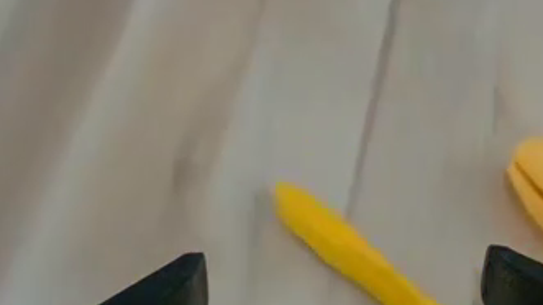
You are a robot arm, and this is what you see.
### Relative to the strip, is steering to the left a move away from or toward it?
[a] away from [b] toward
[a] away from

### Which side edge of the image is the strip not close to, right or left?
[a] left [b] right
[a] left

